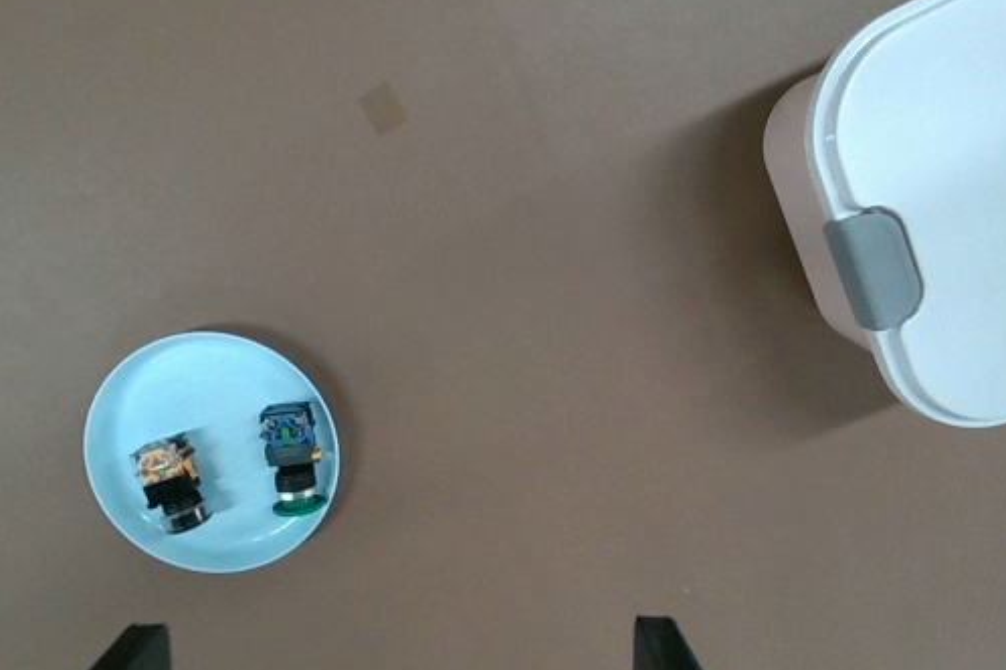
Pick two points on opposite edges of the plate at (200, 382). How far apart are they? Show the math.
Real size: about 17.9 cm
Edges: (159, 557), (264, 348)
Size in pixels = sqrt((264 - 159)^2 + (557 - 348)^2) = 234 px
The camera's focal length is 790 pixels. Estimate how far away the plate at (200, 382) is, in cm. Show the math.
Distance = focal length * real size / size in pixels = 790 * 17.9 / 234 = 60.4 cm
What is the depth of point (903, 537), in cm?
60.6
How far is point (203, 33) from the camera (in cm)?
52.8
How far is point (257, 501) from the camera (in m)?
0.589
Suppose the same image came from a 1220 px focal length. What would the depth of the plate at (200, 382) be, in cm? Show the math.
Distance = focal length * real size / size in pixels = 1220 * 17.9 / 234 = 93.3 cm
